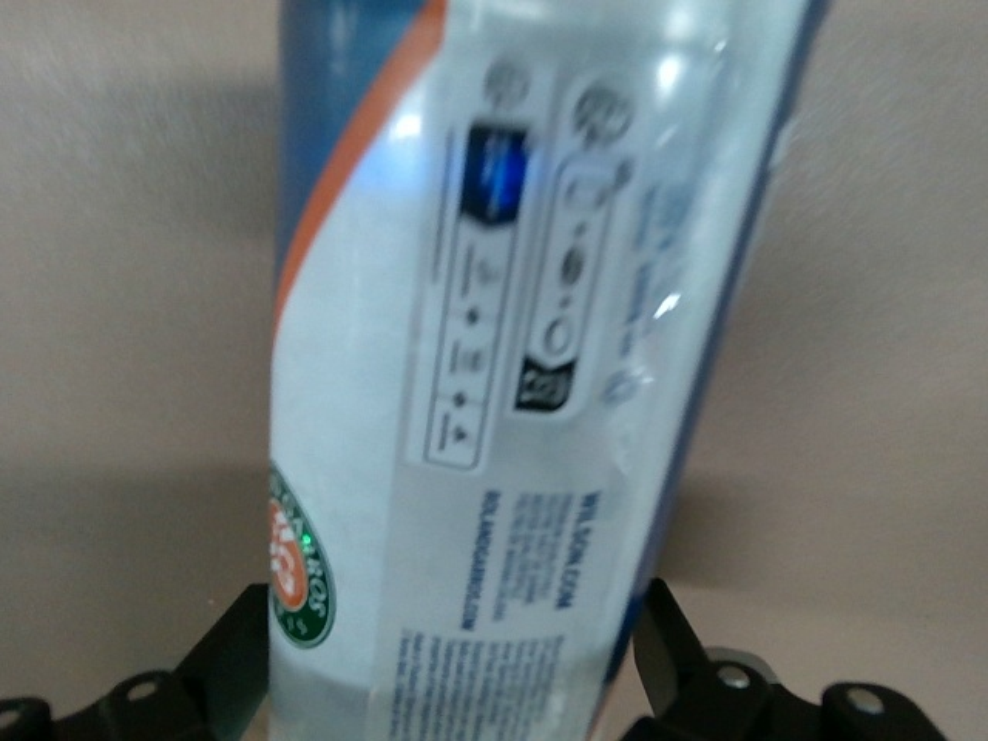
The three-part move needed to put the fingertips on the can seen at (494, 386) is 1.0 cm right, 6.7 cm up and 7.6 cm back.
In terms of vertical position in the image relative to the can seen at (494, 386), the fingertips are further down.
